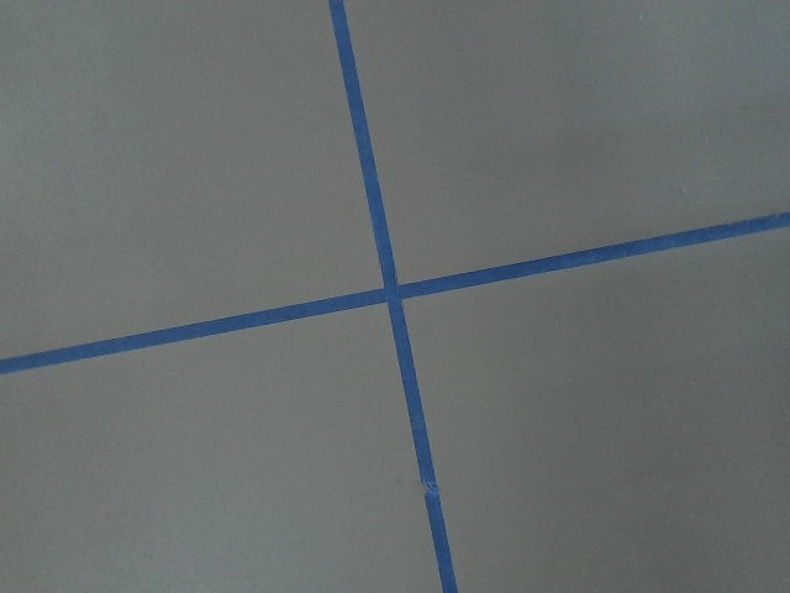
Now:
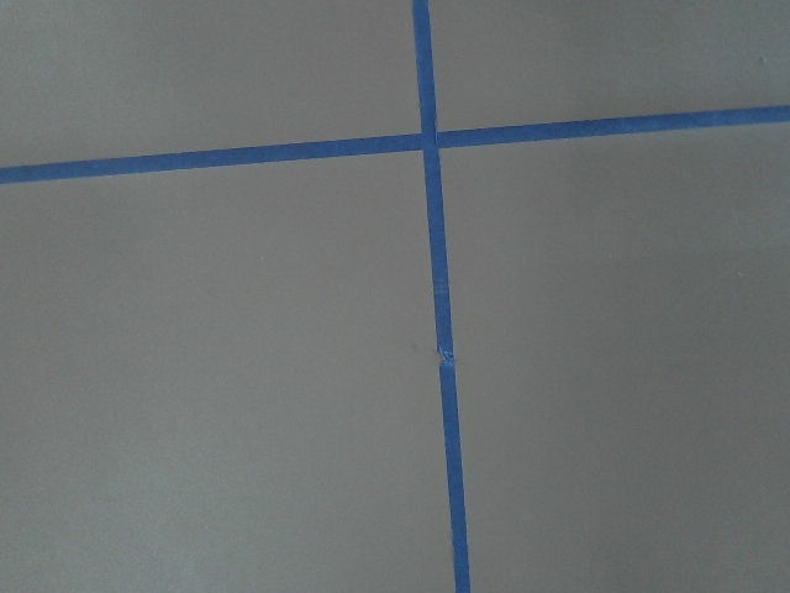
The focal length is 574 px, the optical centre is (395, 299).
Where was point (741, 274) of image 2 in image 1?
[692, 382]
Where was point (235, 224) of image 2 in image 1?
[224, 386]
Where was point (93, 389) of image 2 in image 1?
[105, 552]
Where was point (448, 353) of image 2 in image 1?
[432, 484]
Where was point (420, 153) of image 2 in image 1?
[385, 306]
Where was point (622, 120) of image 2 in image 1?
[563, 256]
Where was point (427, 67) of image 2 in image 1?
[383, 229]
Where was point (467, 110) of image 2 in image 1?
[423, 263]
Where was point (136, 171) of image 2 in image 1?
[131, 348]
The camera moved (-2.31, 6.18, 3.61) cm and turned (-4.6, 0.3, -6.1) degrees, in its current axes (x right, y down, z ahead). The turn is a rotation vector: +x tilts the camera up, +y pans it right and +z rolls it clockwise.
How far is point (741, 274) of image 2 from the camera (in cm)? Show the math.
In image 1: (692, 382)
Lens distortion: small
Corrected for the turn = (692, 382) rotated by (4.6, -0.3, 6.1) degrees = (677, 366)
Parallax in y = 366 - 274 = 92 px
Pixels from centre = 366 - 299 = 67 px
Depth = (focal length · move down - pixels from centre · move ahead) / parallax = (574 · 6.18 - 67 · 3.61) / 92 = (3547.32 - 241.87) / 92 = 3305.45 / 92 = 35.9 cm
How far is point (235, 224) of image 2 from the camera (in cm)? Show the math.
In image 1: (224, 386)
Lens distortion: small
Corrected for the turn = (224, 386) rotated by (4.6, -0.3, 6.1) degrees = (216, 321)
Parallax in y = 321 - 224 = 97 px
Pixels from centre = 321 - 299 = 22 px
Depth = (focal length · move down - pixels from centre · move ahead) / parallax = (574 · 6.18 - 22 · 3.61) / 97 = (3547.32 - 79.42) / 97 = 3467.9 / 97 = 35.8 cm
